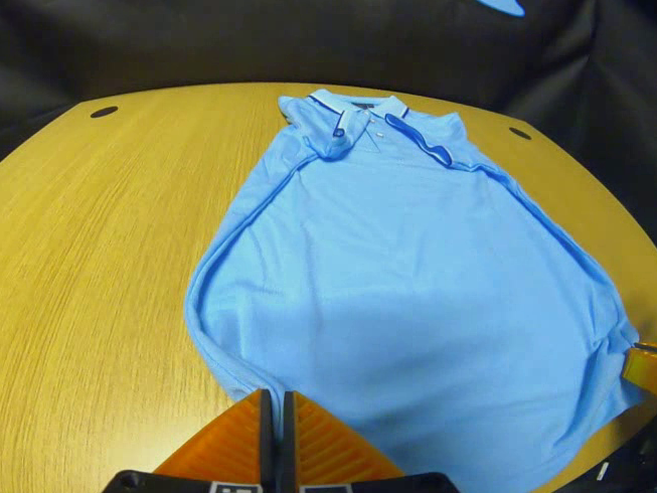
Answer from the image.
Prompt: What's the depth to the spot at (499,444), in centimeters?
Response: Roughly 13.9 cm from the viewpoint.

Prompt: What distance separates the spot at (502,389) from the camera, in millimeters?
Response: I'd estimate 167 mm.

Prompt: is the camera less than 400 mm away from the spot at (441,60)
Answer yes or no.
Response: no

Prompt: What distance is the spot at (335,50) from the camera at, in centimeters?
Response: About 53.9 cm.

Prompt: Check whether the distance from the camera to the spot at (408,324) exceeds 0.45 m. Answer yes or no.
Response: no

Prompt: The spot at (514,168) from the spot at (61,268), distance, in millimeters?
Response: Looks like 575 mm.

